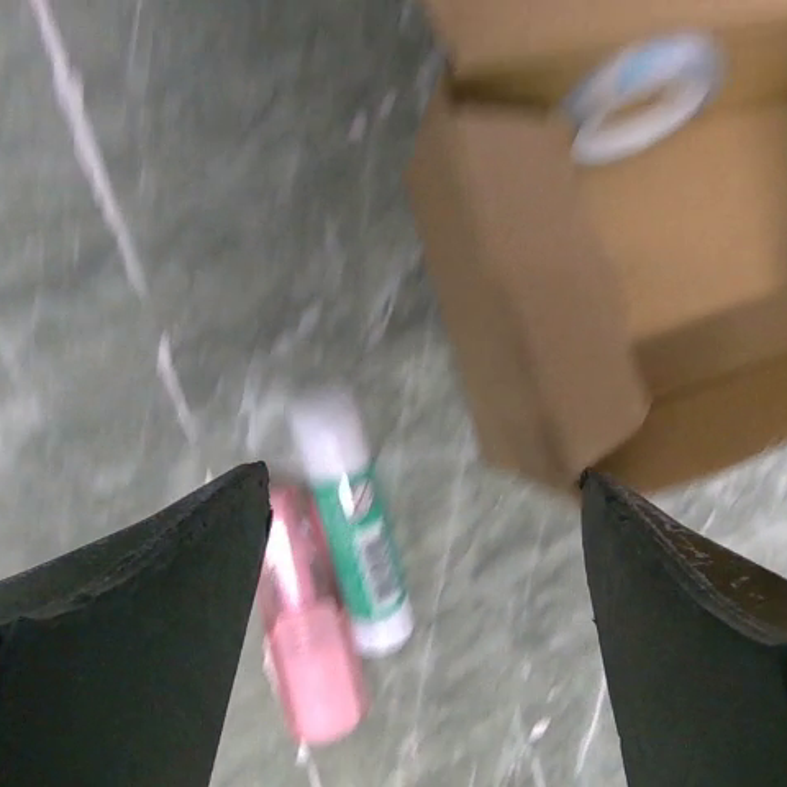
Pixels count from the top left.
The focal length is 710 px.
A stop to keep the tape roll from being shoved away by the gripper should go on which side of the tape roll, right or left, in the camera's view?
right
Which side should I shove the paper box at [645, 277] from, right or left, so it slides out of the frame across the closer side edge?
left
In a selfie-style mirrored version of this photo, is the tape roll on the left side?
yes
